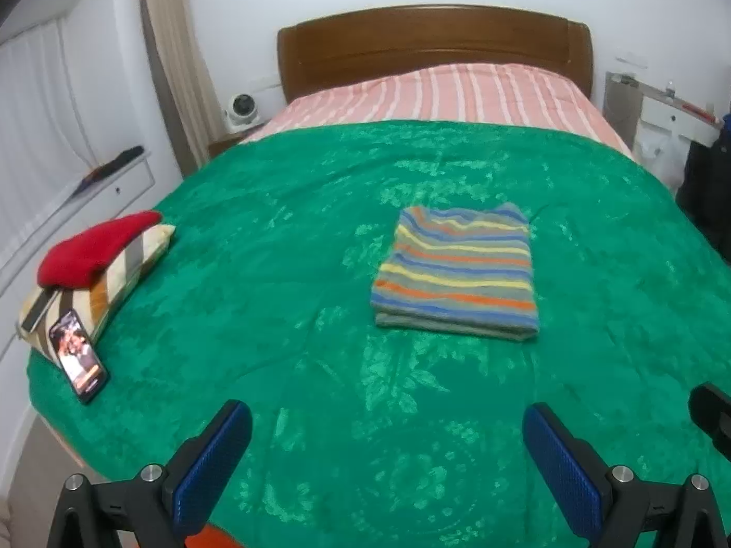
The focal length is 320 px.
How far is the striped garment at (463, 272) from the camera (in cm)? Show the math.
Physical size ≈ 20.4 cm
Edge pixels: (375, 275), (533, 271)
Apparent size = √((533 − 375)² + (275 − 271)²) = 158 px
Depth = focal length × physical size / apparent size = 320 × 20.4 / 158 = 41.3 cm
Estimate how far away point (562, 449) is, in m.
0.08
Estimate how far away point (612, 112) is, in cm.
125.1
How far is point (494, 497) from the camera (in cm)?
22.0
